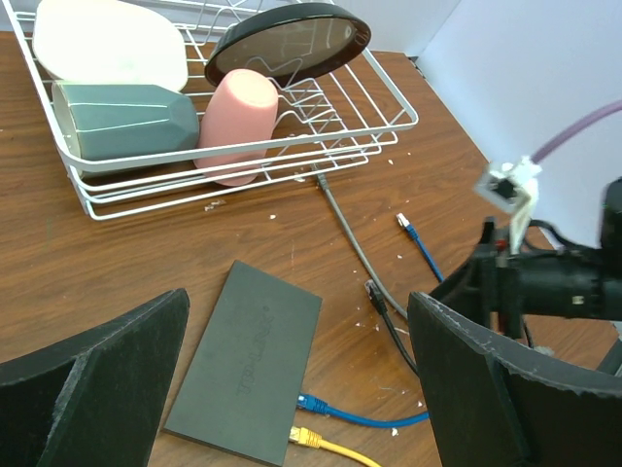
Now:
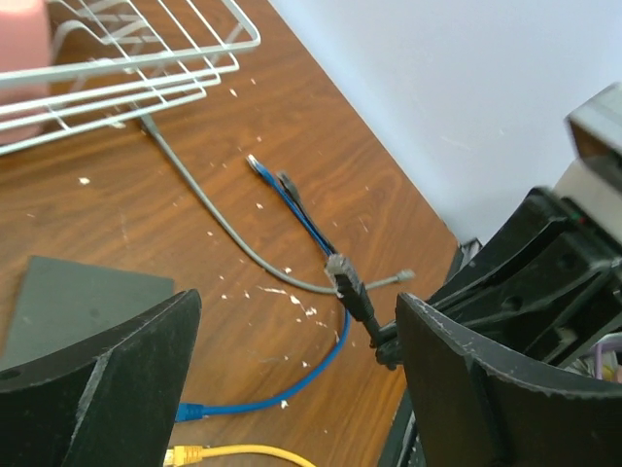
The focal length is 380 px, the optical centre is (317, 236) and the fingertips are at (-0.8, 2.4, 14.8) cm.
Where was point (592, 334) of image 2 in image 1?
out of view
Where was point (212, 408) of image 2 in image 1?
[334, 409]
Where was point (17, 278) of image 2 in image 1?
[224, 274]
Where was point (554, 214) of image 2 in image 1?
out of view
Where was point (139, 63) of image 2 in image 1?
[324, 138]
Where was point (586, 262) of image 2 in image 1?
out of view
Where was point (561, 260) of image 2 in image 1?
out of view
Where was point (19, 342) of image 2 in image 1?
[219, 315]
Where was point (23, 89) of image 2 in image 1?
[252, 153]
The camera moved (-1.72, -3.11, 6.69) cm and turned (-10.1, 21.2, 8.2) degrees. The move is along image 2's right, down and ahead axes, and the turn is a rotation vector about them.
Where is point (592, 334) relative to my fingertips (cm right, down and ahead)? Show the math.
In image 1: out of view, so can't triangulate
Depth by eye: about 19.1 cm
Right of the camera: about 14.0 cm
Down from the camera: about 5.0 cm
Offset = (right, down, depth) - fingertips = (14.0, 5.0, 19.1) - (-0.8, 2.4, 14.8) = (14.8, 2.6, 4.3) cm
Would closing now pinch that exact spot? no
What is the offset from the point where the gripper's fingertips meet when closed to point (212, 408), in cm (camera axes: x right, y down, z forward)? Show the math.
In image 1: (334, 409)
Lens distortion: small
With the camera's turn undone = (334, 409) rotated by (10.1, -21.2, -8.2) degrees = (213, 344)
Disparity in y = 344 - 408 = -64 px
Pixels from centre = 344 - 236 = 108 px
Depth = (focal length * move down - pixels from centre * move ahead) / disparity = (380 * (-3.11) - 108 * 6.69) / (-64) = (-1181.8 - 722.52) / (-64) = -1904.32 / (-64) = 29.8 cm
Right of the camera = (x - centre x) * depth / focal length = (212 - 317) * 29.8 / 380 = -8.2 cm
Down from the camera = (y - centre y) * depth / focal length = (408 - 236) * 29.8 / 380 = 13.5 cm
Offset = (right, down, depth) - fingertips = (-8.2, 13.5, 29.8) - (-0.8, 2.4, 14.8) = (-7.4, 11.1, 15.0) cm
Would closing now pinch that exact spot? no
